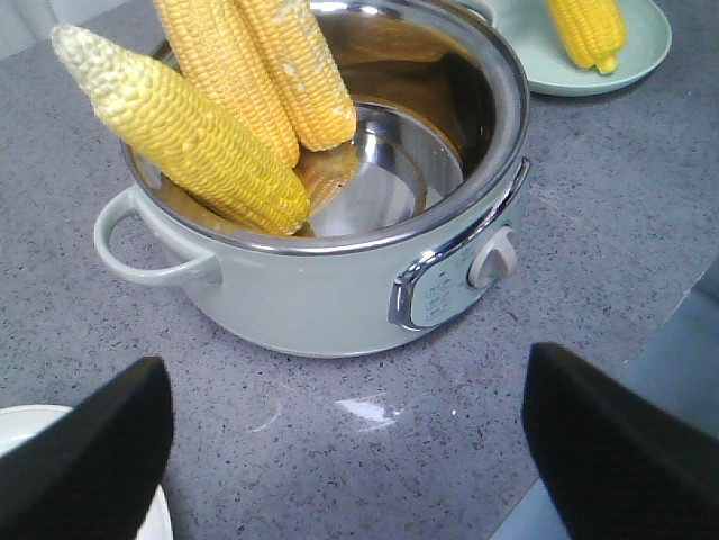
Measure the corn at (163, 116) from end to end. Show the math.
True span ≈ 17.1 cm
Endpoints: (55, 27), (299, 227)
Span in the image = √((299 − 55)² + (227 − 27)²) = 315 px
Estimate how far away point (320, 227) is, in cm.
40.2
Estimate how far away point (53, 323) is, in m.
0.400
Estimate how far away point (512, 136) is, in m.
0.304
